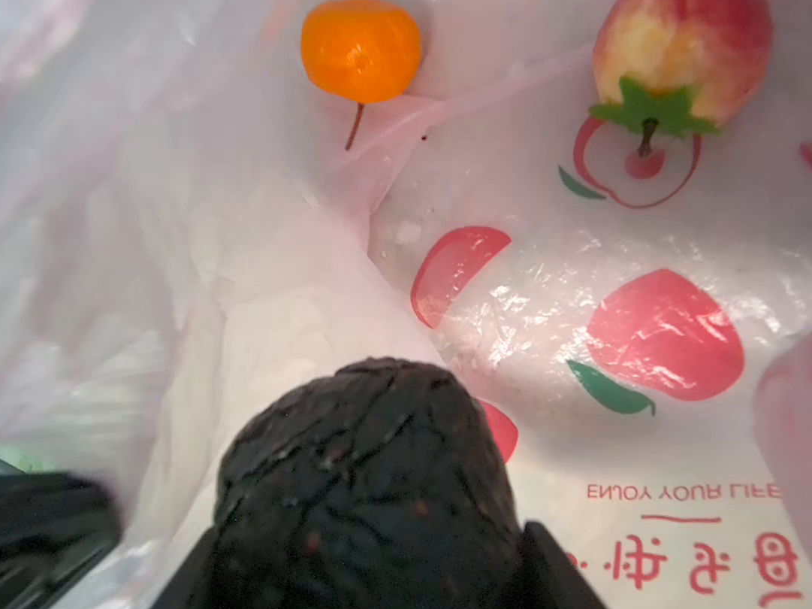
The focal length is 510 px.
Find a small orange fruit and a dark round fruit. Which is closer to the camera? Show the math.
Small orange fruit: pixel (360, 50), depth ~ 24.3 cm
Dark round fruit: pixel (368, 475), depth ~ 7.7 cm
Compare the depths: 7.7 < 24.3
Closer to the camera: dark round fruit
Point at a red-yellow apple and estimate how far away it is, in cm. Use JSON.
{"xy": [680, 31], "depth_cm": 17.7}
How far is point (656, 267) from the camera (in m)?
0.222
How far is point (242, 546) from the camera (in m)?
0.076
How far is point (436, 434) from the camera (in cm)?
8.3
